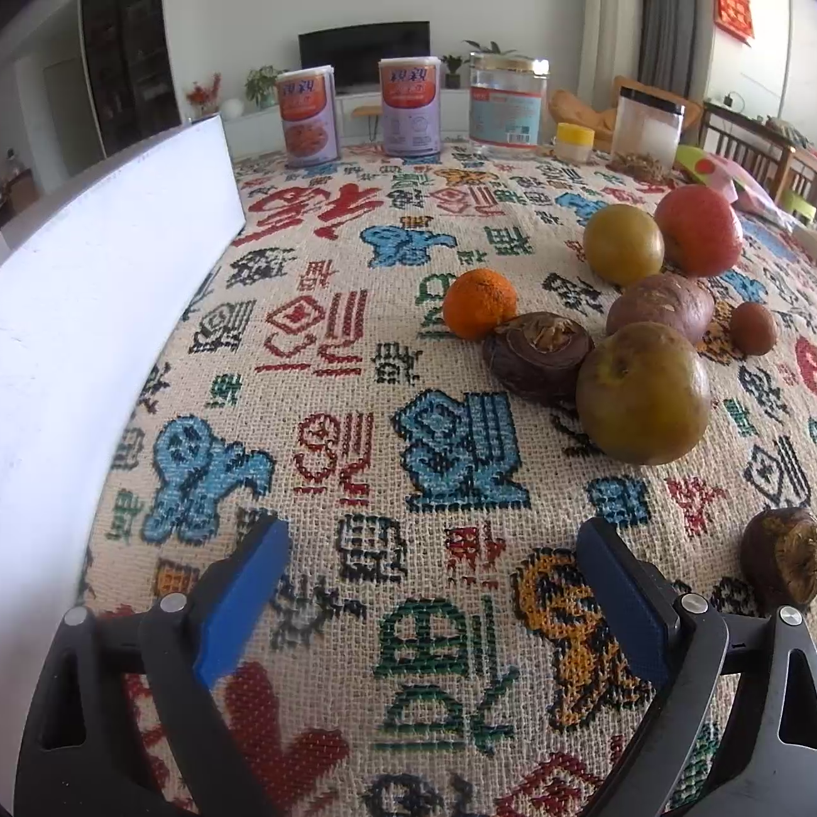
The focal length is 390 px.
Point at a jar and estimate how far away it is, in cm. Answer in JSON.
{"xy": [507, 107], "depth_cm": 30.4}
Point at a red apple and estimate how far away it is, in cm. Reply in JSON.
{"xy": [699, 230], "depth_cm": 17.9}
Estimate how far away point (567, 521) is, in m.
0.117
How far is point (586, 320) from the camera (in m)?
0.174
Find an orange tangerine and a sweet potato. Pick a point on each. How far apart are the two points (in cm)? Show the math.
Orange tangerine: pixel (481, 303), depth ≈ 15.0 cm
Sweet potato: pixel (661, 307), depth ≈ 13.1 cm
Gap across the image ≈ 7.2 cm
Depth gap = 15.0 − 13.1 = 1.9 cm
Distance = √(gap across the image² + depth gap²) = √(7.2² + 1.9²) = 7.4 cm
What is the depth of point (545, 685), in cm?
8.6
